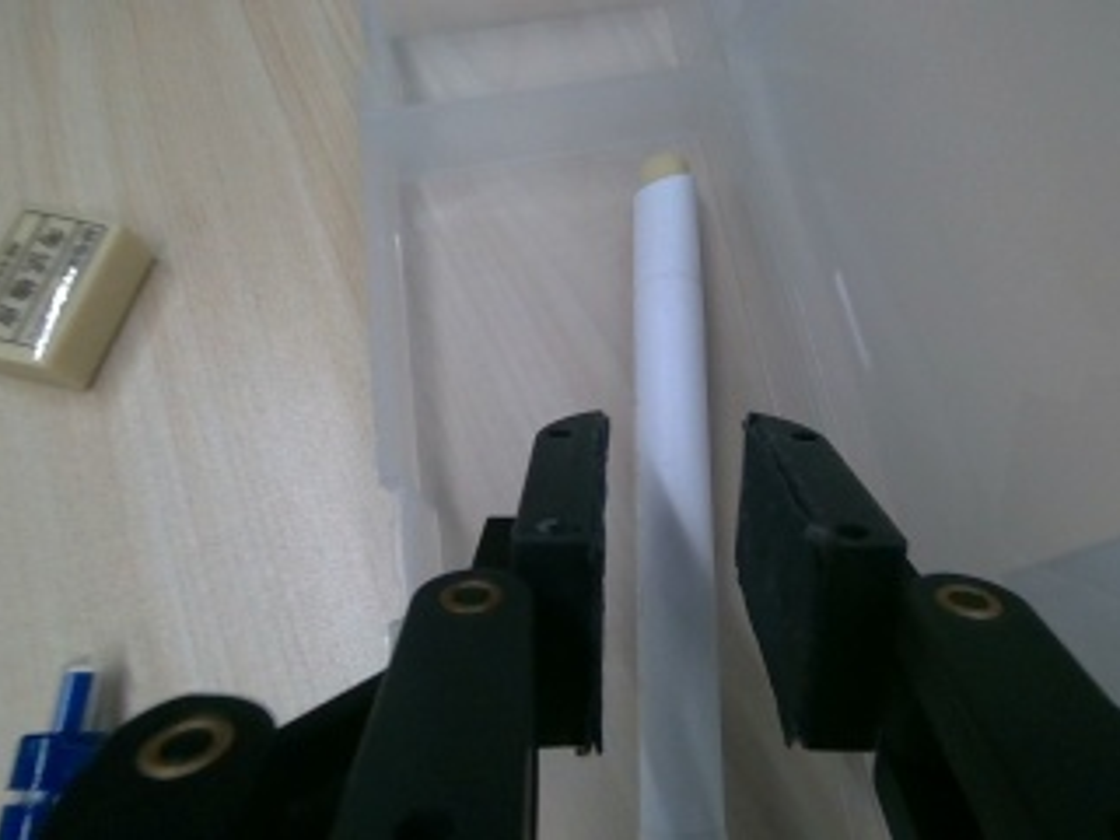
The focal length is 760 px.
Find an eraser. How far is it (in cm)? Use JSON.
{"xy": [40, 320], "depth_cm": 13.8}
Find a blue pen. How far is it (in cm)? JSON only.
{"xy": [54, 754], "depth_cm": 11.4}
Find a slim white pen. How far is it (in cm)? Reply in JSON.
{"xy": [677, 575], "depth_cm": 9.6}
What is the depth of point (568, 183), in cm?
16.2
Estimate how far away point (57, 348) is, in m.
0.138
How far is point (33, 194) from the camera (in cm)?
16.4
